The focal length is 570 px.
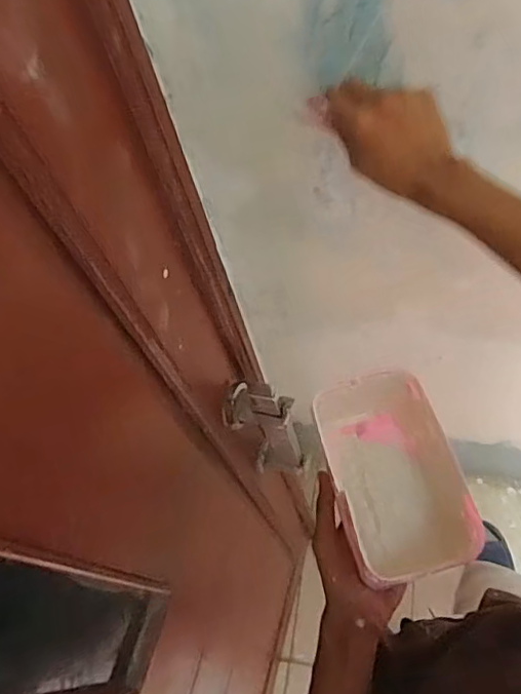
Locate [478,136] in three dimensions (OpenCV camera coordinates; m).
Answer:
(0.226, -0.218, 0.564)

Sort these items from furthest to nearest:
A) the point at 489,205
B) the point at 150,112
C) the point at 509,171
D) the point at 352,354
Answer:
the point at 352,354 > the point at 509,171 > the point at 489,205 > the point at 150,112

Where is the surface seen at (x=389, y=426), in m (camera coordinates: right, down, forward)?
(0.137, 0.084, 0.591)

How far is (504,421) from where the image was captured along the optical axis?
1.369 meters

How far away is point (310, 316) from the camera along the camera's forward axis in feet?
3.109

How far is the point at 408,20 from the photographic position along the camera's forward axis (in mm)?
469

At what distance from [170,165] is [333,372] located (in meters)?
0.703

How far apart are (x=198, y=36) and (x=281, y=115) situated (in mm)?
113

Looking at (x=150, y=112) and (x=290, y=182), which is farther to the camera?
(x=290, y=182)

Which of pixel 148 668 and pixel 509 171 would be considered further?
pixel 509 171

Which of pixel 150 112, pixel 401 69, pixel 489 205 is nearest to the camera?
pixel 150 112

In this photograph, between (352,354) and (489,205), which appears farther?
(352,354)

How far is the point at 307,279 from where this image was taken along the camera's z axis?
0.862 metres

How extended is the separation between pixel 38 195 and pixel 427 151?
313 mm

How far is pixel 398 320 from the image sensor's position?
885 mm

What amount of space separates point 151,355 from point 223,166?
350 millimetres

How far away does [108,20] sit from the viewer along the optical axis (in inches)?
10.88

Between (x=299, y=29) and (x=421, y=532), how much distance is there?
47.4 cm

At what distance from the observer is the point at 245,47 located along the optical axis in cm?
55.0

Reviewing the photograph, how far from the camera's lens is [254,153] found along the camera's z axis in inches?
26.26

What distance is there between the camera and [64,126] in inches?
11.05

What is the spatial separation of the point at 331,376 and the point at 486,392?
56.9 centimetres

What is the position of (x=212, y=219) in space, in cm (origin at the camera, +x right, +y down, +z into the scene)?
(-5.9, -17.1, 78.1)
